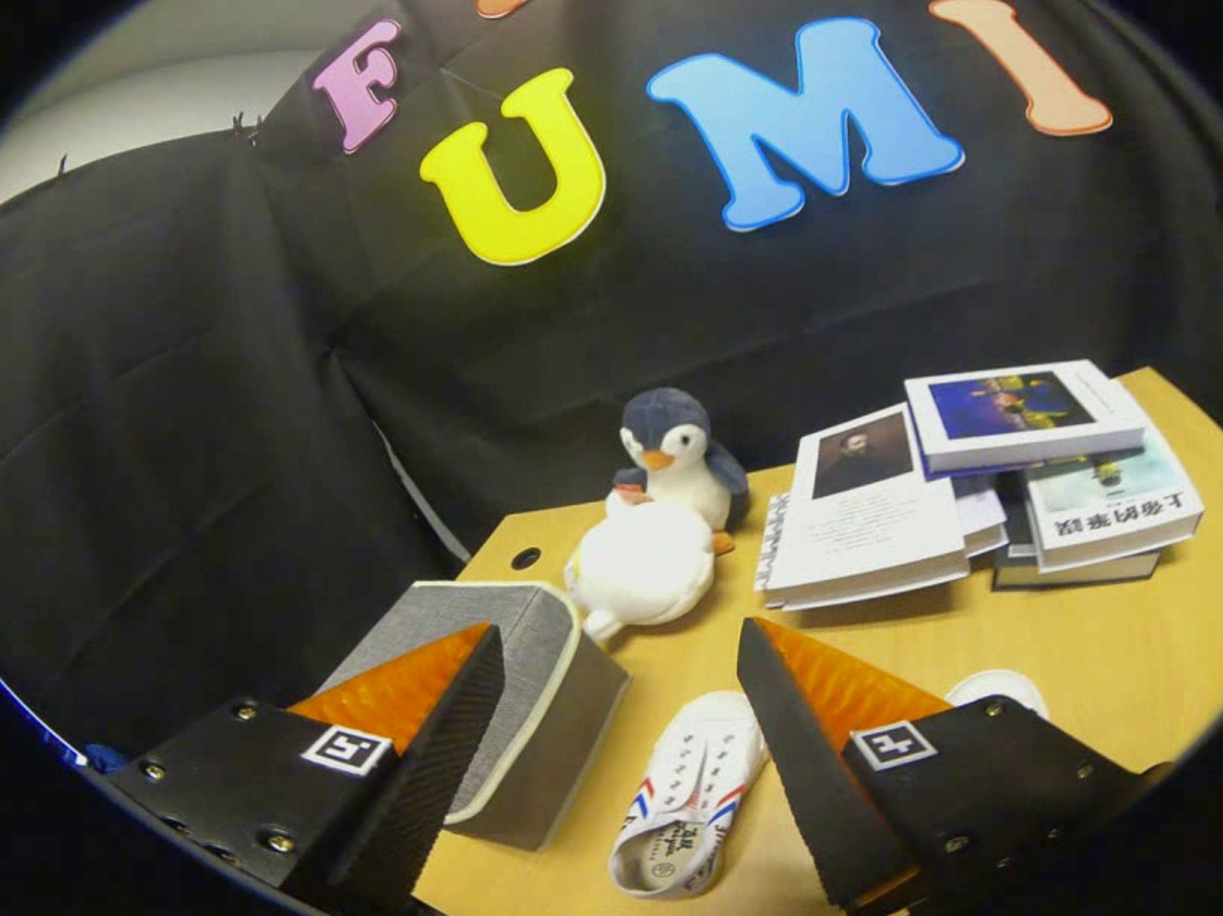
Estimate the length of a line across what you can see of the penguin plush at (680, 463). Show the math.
Physical size ≈ 15.6 cm
Edge pixels: (623, 440), (747, 491)
Apparent size = √((747 − 623)² + (491 − 440)²) = 134 px
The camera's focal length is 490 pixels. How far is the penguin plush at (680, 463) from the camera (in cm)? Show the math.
Distance from the camera = focal length × physical size ÷ apparent size = 490 × 15.6 ÷ 134 = 57.0 cm
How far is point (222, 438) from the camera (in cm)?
80.1
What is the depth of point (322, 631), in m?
0.875
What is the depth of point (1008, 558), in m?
0.307
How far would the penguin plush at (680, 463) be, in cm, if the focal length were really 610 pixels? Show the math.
Distance from the camera = focal length × physical size ÷ apparent size = 610 × 15.6 ÷ 134 = 71.0 cm
